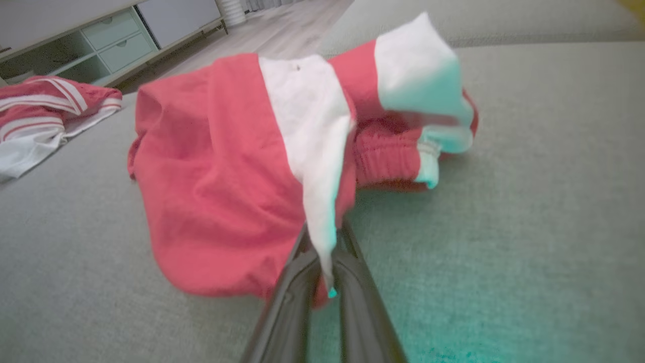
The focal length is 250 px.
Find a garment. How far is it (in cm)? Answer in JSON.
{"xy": [252, 157], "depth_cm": 10.9}
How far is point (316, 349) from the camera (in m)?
0.095
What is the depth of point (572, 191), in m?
0.111
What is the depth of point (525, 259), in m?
0.097
